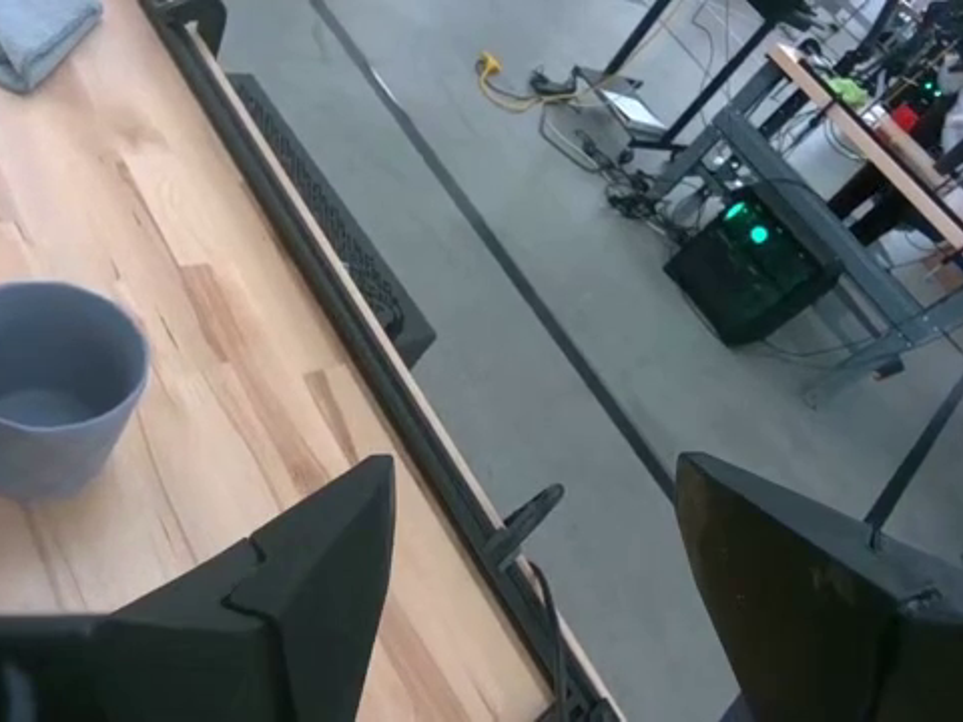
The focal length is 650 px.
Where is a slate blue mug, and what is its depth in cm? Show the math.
Pixel: (41, 357)
Opposite edges: (41, 281), (41, 498)
Size in pixels = 498 - 281 = 217 px
Actual size ≈ 11.6 cm
Depth = focal length · actual size / size in pixels = 650 · 11.6 / 217 = 34.7 cm
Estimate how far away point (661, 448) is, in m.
2.049
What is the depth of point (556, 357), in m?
2.034
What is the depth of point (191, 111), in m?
0.598
